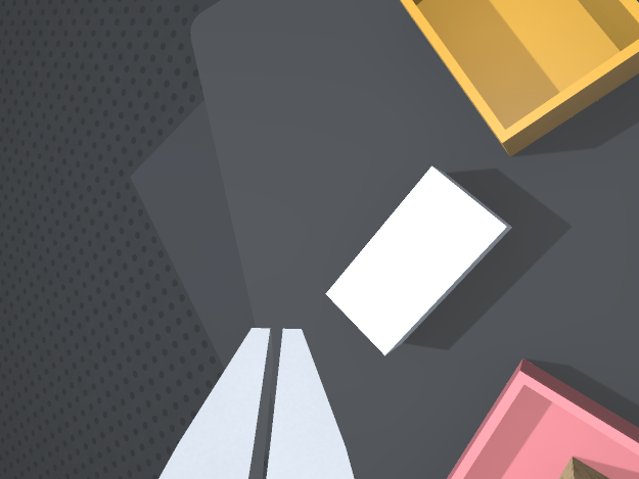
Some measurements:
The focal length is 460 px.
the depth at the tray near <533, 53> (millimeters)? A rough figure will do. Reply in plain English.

The distance from the camera to the tray near <533, 53> is 221mm.

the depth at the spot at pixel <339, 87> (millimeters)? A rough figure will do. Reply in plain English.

The distance from the camera to the spot at pixel <339, 87> is 271mm.

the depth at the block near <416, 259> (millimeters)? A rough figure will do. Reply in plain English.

The distance from the camera to the block near <416, 259> is 221mm.

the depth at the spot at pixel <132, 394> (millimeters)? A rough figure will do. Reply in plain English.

The distance from the camera to the spot at pixel <132, 394> is 1662mm.

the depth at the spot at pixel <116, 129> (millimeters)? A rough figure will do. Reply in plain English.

The distance from the camera to the spot at pixel <116, 129> is 1679mm.

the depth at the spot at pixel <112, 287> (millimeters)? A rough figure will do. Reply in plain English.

The distance from the camera to the spot at pixel <112, 287> is 1700mm.

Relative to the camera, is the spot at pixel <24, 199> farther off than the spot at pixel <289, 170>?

Yep.

